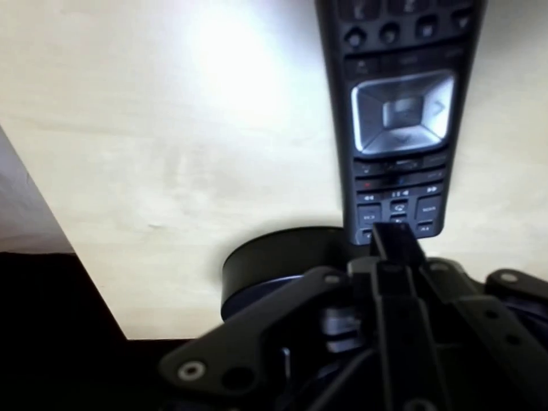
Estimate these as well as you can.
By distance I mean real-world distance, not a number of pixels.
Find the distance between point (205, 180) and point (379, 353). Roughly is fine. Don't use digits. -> six inches
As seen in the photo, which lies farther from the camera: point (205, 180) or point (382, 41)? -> point (205, 180)
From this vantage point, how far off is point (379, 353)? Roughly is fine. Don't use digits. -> three inches
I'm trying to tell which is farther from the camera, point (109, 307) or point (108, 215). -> point (109, 307)
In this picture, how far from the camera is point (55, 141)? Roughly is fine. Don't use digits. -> seven inches
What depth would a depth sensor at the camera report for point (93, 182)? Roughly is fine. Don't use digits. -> eight inches
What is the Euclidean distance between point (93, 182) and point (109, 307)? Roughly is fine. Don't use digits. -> six inches
